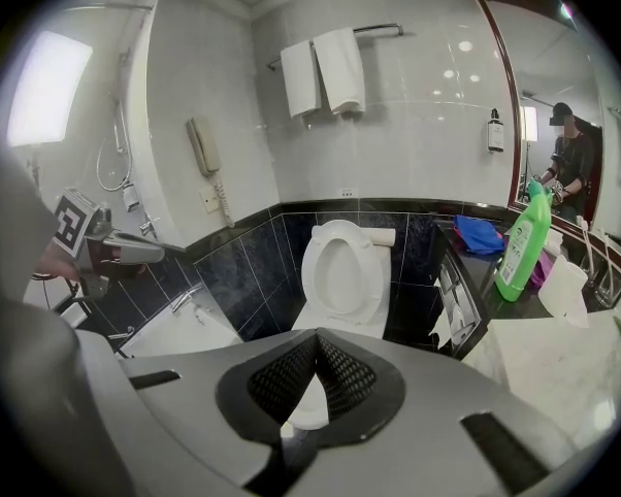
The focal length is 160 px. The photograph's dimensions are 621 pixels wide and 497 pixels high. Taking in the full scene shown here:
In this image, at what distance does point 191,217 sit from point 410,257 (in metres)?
0.97

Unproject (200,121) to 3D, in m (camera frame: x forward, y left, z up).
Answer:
(0.376, 0.376, 0.428)

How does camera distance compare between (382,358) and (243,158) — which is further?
(243,158)

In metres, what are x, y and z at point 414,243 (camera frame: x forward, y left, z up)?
(0.675, -0.506, 0.022)

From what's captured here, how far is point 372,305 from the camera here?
1.904ft

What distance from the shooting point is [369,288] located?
564mm

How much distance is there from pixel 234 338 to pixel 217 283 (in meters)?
0.35

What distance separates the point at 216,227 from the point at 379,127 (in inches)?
30.44

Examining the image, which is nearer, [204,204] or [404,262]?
[204,204]

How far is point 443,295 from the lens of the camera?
0.41 metres

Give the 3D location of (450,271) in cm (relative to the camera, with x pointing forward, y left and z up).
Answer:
(39.6, -45.0, -7.7)

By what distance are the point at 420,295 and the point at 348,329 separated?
504 millimetres

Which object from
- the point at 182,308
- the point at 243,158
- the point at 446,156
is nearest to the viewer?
the point at 446,156

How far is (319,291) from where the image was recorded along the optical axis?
682 millimetres

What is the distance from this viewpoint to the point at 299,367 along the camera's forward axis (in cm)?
8.3

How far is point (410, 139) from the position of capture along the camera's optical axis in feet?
1.57

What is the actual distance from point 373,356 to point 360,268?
54.8 cm

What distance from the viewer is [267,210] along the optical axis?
0.82 metres

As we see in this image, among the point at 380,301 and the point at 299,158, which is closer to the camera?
the point at 380,301

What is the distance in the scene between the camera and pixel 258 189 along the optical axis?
0.74 meters

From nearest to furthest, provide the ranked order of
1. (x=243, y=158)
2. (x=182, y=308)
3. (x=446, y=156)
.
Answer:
(x=446, y=156) < (x=243, y=158) < (x=182, y=308)

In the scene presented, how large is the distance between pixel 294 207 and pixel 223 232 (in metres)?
0.42

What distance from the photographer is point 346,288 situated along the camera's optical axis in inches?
26.10
